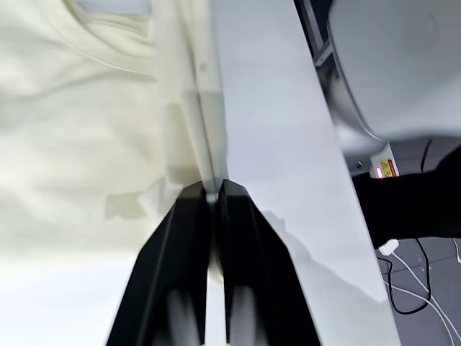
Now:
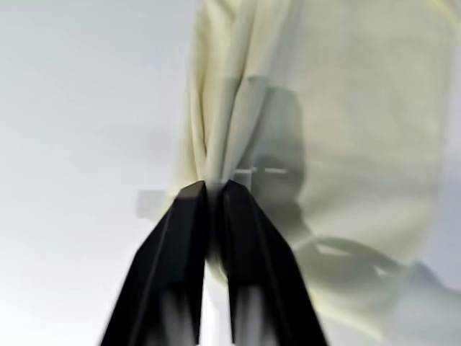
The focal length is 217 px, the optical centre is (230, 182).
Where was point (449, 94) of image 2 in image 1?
[105, 101]
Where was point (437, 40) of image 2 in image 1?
[90, 63]
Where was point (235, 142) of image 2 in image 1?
moved
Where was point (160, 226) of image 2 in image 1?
on the gripper
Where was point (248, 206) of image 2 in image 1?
on the gripper
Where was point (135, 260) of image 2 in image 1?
on the gripper
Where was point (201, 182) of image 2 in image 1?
on the gripper
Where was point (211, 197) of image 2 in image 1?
moved
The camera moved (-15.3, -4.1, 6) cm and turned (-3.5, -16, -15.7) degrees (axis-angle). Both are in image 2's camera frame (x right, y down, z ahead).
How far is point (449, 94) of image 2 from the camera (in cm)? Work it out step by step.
Match in image 1: (105, 101)
Lens distortion: small
With the camera's turn undone = (105, 101) rotated by (3.5, 16, 15.7) degrees = (199, 73)
Shift in x = 199 - 449 = -250 px
Pixels from centre = 199 - 230 = -31 px
Depth = (focal length * move right - pixels from centre * move ahead) / shift = (217 * (-15.3) - (-31) * 6) / (-250) = (-3320.1 - (-186)) / (-250) = -3134.1 / (-250) = 12.5 cm
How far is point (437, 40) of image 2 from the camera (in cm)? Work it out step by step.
Match in image 1: (90, 63)
Lens distortion: too large to triangulate
Depth by eye ~ 12.6 cm
